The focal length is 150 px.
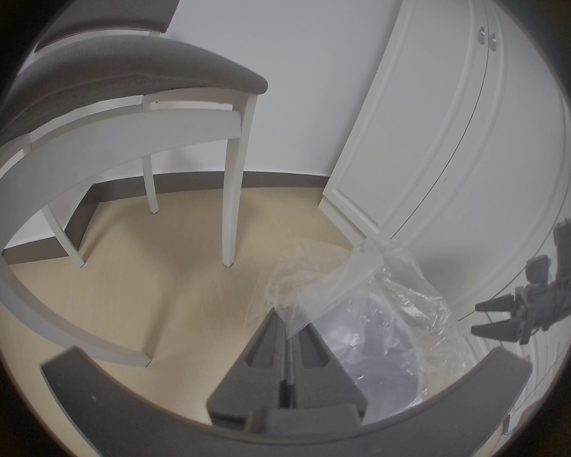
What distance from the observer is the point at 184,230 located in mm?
466

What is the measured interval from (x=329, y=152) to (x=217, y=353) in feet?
3.395

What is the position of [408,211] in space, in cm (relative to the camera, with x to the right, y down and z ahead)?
(42.5, -5.9, 43.7)

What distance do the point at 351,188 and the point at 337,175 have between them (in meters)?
0.100

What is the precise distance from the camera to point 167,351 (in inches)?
8.72

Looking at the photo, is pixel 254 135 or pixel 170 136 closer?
pixel 170 136

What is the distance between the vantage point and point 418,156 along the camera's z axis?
0.371m

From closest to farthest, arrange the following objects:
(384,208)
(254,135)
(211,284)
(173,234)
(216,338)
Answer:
1. (216,338)
2. (211,284)
3. (173,234)
4. (384,208)
5. (254,135)

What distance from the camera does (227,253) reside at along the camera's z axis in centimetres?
38.8

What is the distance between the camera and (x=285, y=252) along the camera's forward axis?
52.8 centimetres

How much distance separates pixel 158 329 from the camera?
24.5 cm

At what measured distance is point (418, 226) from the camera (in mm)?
413

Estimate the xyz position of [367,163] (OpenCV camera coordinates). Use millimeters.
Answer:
(329, -262, 542)

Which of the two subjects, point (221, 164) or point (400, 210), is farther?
point (221, 164)

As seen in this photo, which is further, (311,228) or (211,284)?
(311,228)

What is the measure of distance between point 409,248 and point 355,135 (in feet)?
1.630

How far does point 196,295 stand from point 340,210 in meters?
0.659

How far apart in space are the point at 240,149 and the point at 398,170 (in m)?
0.525

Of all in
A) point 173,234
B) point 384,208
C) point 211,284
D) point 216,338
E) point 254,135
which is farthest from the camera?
point 254,135

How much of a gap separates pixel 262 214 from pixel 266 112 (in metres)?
0.437

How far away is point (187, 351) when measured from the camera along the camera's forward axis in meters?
0.240

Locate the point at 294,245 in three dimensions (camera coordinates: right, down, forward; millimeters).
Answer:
(36, 59, 564)

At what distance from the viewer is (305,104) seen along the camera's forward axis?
0.584 m
